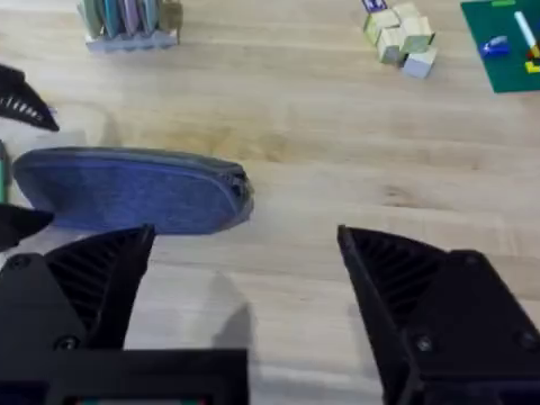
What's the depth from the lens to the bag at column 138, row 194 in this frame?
Around 0.405 meters.
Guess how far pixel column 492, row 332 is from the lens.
Maybe 0.114 meters.
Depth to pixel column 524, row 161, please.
Approximately 0.500 meters.
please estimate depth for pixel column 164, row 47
About 0.562 meters from the camera.
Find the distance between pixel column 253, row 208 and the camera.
0.466 meters, roughly.
